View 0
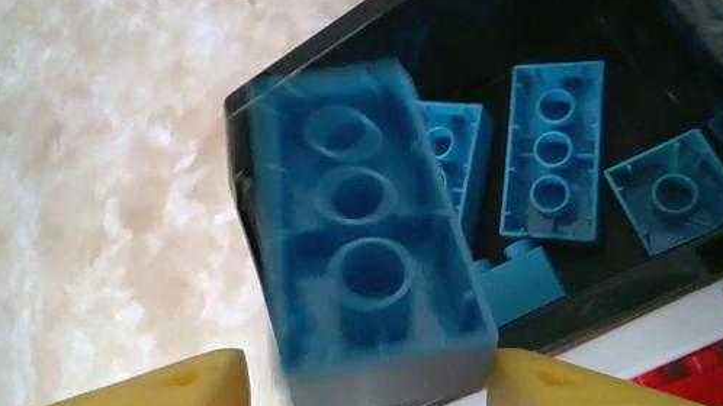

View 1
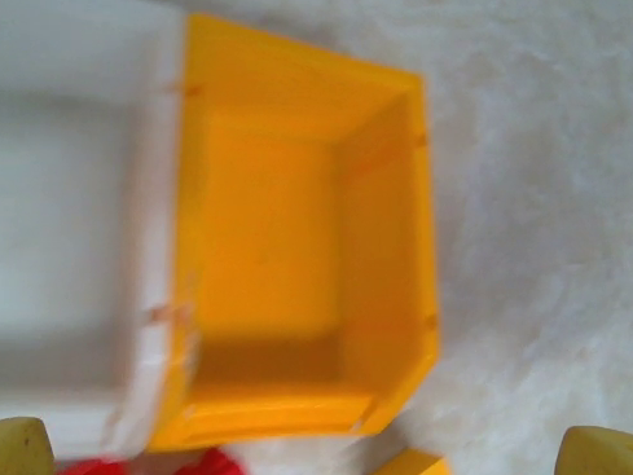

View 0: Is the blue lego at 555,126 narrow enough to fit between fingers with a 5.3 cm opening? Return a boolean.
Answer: true
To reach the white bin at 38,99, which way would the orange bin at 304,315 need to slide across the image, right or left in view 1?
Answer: left
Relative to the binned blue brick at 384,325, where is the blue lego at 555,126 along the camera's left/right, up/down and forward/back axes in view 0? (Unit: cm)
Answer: right: 6.5 cm, up: 3.6 cm, forward: 12.1 cm
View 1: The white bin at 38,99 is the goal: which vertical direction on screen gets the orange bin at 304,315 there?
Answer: up
